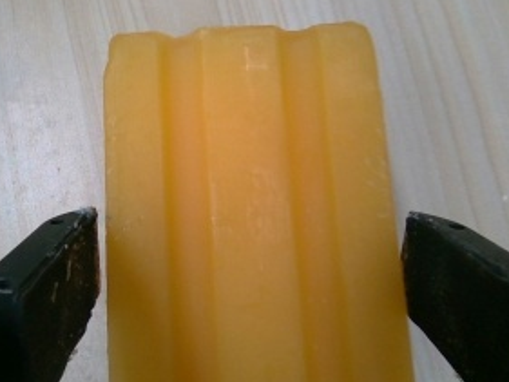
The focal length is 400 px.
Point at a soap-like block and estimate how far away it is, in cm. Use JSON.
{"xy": [259, 321], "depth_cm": 9.4}
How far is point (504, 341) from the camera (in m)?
0.065
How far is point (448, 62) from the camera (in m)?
0.189
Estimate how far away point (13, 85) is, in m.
0.191
